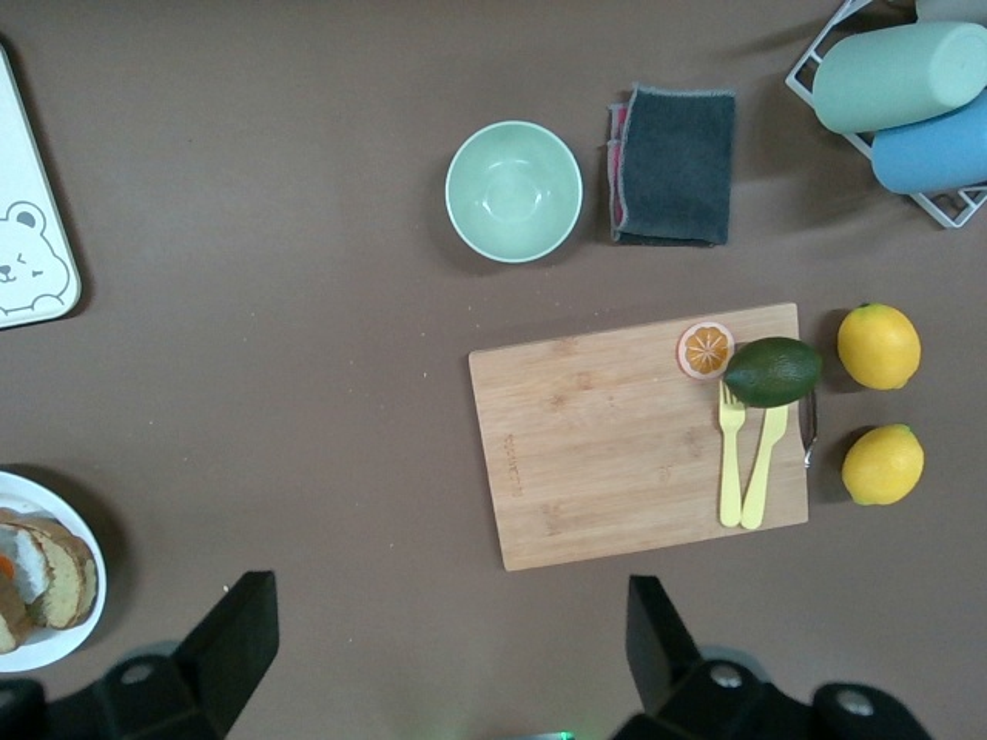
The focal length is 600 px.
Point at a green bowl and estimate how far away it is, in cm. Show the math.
Pixel: (512, 181)
Edges: (514, 121), (514, 262)
Size in pixels = 262 - 121 = 141 px
Physical size ≈ 12.2 cm
Depth = focal length · physical size / size in pixels = 600 · 12.2 / 141 = 51.9 cm
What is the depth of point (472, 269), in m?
0.585
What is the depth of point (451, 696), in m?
0.678
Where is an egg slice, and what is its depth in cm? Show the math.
Pixel: (22, 555)
Edges: (24, 529), (24, 600)
Size in pixels = 600 - 529 = 71 px
Physical size ≈ 7.4 cm
Depth = focal length · physical size / size in pixels = 600 · 7.4 / 71 = 62.5 cm
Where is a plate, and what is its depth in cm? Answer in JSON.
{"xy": [22, 494], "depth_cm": 59.6}
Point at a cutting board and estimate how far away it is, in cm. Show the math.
Pixel: (602, 435)
Edges: (631, 327), (666, 545)
Size in pixels = √((666 - 631)² + (545 - 327)²) = 221 px
Physical size ≈ 23.7 cm
Depth = focal length · physical size / size in pixels = 600 · 23.7 / 221 = 64.3 cm
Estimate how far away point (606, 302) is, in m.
0.594
